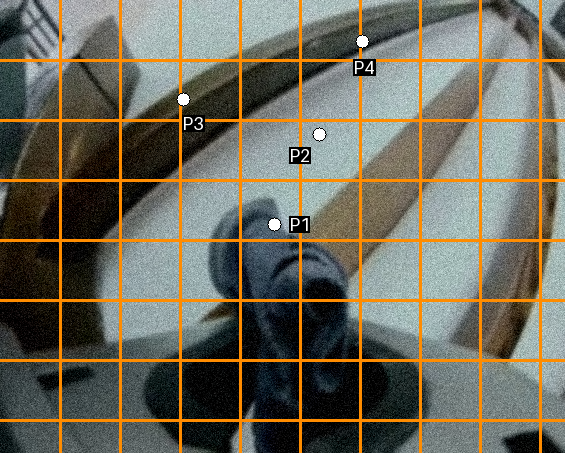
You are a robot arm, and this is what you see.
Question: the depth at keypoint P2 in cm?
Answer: approx. 24.1 cm

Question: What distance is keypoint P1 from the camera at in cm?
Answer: approx. 9.0 cm

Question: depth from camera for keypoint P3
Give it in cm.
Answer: approx. 17.0 cm

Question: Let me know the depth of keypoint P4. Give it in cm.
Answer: approx. 24.4 cm

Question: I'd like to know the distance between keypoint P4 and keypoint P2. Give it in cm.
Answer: approx. 20.0 cm

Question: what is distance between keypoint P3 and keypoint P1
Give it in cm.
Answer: approx. 17.3 cm

